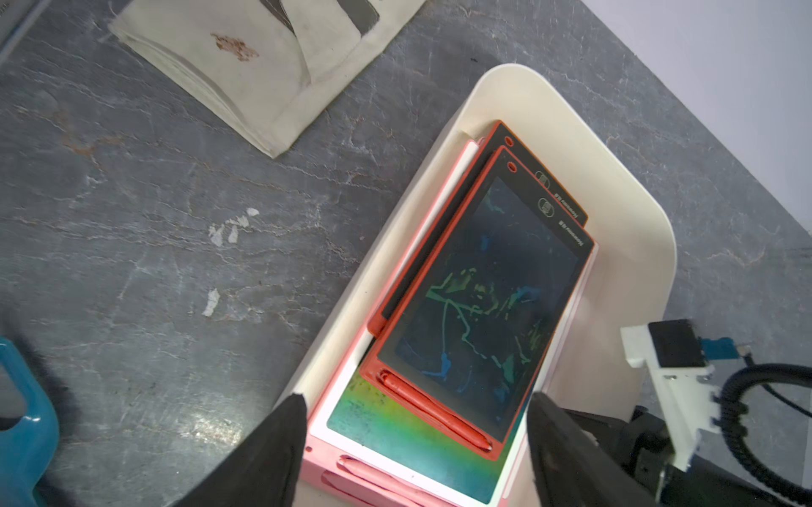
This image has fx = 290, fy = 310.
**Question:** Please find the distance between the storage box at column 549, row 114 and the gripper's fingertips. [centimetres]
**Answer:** 23.7 cm

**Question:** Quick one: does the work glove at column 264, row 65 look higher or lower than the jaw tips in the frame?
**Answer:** higher

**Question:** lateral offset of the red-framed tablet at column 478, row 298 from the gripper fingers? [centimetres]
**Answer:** 5.4 cm to the right

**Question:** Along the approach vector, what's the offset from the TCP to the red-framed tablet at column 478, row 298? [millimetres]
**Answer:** 119 mm

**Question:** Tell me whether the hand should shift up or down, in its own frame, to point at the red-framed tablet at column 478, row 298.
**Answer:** down

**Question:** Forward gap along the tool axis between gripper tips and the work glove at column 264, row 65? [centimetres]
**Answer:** 19.7 cm

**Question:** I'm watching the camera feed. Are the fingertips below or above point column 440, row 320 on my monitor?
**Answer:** below

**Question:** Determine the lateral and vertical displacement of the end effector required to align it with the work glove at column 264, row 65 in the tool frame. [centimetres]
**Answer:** 11.3 cm to the left; 10.8 cm up

